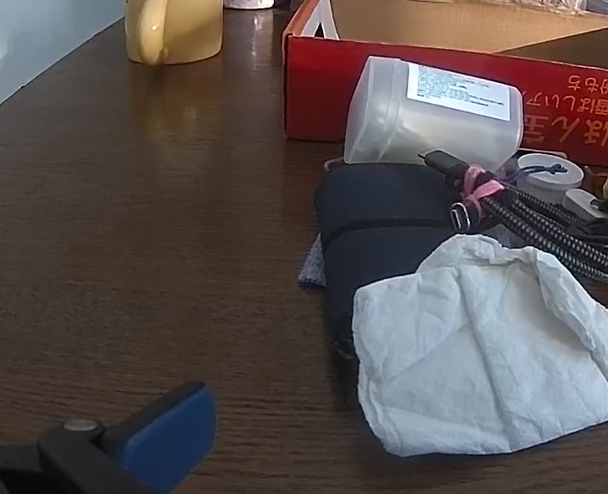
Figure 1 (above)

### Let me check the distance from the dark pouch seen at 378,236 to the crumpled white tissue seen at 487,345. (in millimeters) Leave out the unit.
70

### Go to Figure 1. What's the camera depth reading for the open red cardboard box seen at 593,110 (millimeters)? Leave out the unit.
364

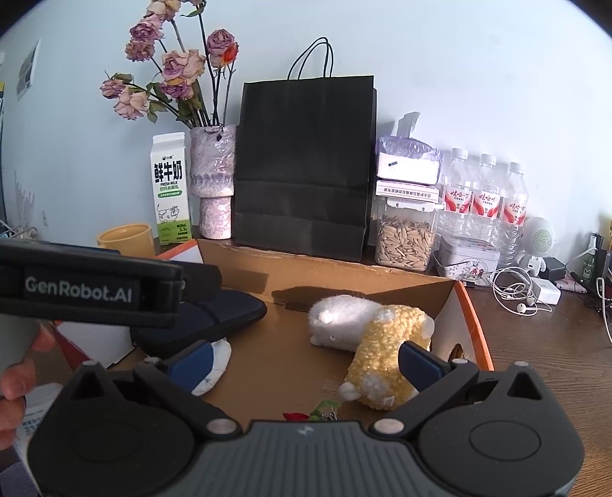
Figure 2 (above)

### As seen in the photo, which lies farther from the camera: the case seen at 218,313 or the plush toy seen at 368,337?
case

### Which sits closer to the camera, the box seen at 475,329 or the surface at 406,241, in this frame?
box seen at 475,329

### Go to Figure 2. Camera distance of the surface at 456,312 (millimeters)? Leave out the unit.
238

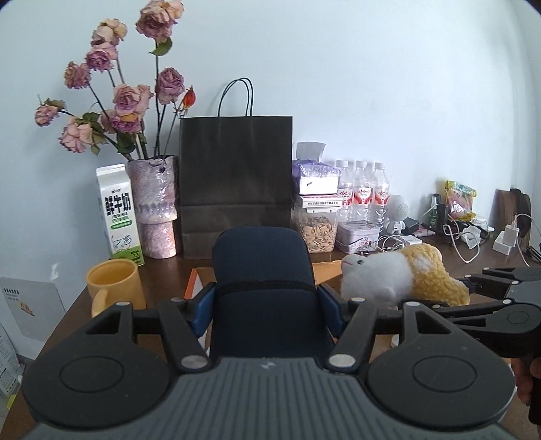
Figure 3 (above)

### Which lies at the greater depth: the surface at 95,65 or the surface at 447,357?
surface at 95,65

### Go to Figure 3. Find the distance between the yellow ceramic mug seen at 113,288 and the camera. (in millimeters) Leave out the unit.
310

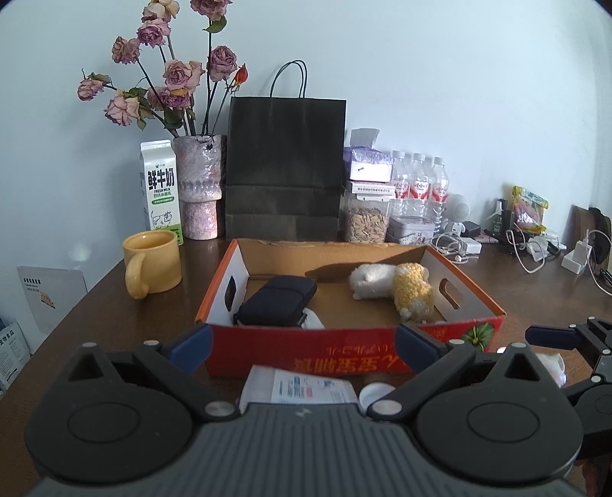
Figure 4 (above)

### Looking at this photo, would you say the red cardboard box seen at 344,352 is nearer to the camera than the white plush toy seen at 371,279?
Yes.

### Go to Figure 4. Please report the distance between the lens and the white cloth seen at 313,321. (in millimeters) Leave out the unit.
346

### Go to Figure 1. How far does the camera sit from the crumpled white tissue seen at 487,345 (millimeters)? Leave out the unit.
205

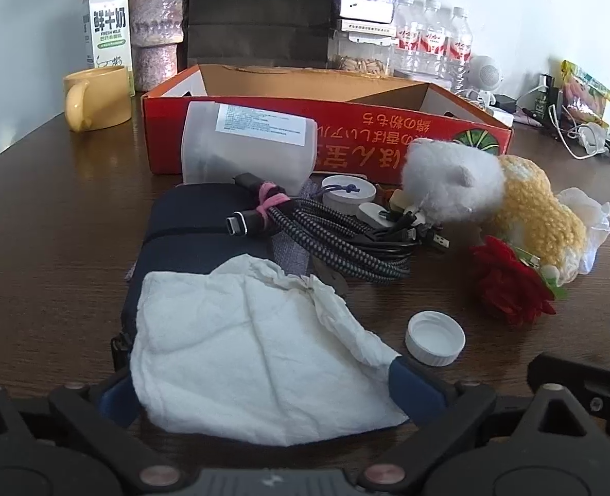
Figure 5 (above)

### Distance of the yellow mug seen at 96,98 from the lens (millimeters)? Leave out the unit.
407

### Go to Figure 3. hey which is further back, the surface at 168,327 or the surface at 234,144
surface at 234,144

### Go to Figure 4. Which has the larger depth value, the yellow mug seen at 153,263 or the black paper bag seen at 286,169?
black paper bag

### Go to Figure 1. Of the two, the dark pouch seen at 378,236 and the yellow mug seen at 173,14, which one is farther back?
yellow mug

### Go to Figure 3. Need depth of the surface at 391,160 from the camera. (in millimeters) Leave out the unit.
692

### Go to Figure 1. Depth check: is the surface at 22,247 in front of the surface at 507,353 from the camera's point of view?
No.

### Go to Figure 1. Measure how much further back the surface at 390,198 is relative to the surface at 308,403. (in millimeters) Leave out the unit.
53

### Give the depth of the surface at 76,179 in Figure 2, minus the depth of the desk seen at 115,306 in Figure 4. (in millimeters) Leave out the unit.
443

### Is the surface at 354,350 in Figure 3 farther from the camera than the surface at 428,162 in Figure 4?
No.

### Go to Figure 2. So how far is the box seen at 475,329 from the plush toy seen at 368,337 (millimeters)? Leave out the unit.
87

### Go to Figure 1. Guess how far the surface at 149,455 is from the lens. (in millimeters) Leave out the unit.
107

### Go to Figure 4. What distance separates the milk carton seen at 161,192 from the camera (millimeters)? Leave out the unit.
523

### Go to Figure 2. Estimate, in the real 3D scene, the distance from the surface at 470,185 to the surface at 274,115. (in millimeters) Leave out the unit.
383

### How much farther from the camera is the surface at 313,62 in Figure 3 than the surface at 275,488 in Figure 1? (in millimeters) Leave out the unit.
377

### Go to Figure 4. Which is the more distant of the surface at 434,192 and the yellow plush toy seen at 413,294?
surface at 434,192

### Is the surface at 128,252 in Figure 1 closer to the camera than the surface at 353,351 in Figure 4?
No.

